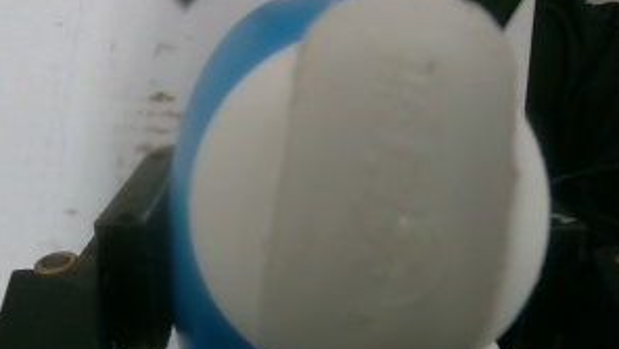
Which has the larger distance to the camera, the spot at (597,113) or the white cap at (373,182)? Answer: The spot at (597,113).
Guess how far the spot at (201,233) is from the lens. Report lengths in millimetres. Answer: 66 mm.
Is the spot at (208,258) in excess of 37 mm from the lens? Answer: Yes.
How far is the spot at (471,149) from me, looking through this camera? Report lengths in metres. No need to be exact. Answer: 0.06 m.
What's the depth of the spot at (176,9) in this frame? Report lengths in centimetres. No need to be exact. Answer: 29 cm.
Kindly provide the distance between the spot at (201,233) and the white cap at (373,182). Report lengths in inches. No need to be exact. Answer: 1 in.
